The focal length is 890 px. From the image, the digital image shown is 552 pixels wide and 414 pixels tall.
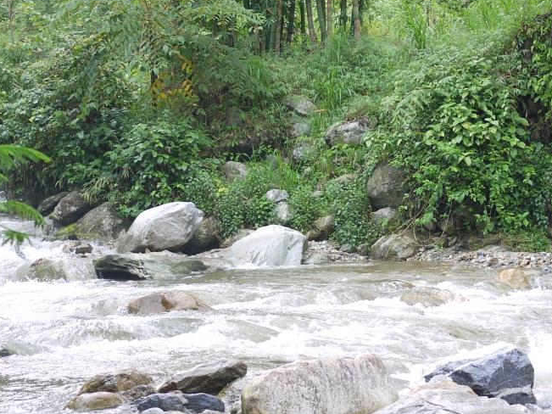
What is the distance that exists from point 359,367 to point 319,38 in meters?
14.5

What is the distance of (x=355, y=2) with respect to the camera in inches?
713

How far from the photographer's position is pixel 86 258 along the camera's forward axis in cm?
1233

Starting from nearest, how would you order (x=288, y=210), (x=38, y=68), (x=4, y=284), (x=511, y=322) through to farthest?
(x=511, y=322) → (x=4, y=284) → (x=288, y=210) → (x=38, y=68)

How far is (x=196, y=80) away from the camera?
16012 millimetres

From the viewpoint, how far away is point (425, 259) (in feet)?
40.6

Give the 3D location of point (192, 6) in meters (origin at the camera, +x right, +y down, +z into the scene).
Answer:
(-1.42, -3.45, 15.49)

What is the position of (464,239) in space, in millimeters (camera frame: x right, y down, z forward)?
(2704, 468, 12687)

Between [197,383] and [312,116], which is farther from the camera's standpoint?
[312,116]

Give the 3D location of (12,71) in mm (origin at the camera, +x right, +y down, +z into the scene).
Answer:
(-5233, -2694, 18148)

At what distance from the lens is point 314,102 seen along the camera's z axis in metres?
16.5

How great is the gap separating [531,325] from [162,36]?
938 cm

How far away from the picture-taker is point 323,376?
4967 mm

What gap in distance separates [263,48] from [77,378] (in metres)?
12.4

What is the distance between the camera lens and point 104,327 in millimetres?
8141

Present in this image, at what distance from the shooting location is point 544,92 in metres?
12.5

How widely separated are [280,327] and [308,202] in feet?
20.3

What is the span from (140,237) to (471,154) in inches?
197

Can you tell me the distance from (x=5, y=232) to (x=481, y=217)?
1015 cm

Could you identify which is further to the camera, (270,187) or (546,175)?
(270,187)

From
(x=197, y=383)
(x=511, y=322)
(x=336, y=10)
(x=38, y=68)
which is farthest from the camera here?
(x=336, y=10)

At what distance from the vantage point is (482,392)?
5.56 meters

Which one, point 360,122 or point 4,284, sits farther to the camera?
point 360,122
